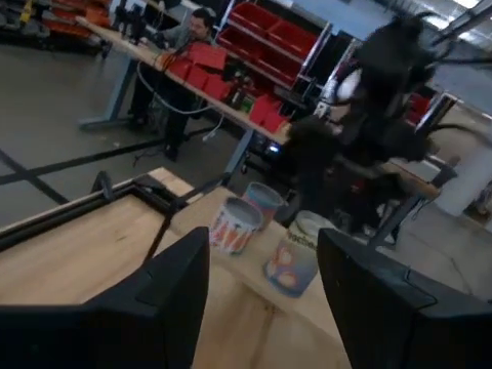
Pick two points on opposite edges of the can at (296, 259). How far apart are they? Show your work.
True span ≈ 10.9 cm
Endpoints: (277, 288), (324, 218)
Span in pixels = √((324 − 277)² + (288 − 218)²) = 84 px
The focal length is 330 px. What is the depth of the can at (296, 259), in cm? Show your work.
Distance from the camera = focal length × true span ÷ span in pixels = 330 × 10.9 ÷ 84 = 42.8 cm
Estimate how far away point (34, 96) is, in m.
2.783
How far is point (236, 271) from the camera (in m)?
0.438
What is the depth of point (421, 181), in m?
2.021
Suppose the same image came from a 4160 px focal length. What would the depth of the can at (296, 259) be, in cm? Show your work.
Distance from the camera = focal length × true span ÷ span in pixels = 4160 × 10.9 ÷ 84 = 539.8 cm
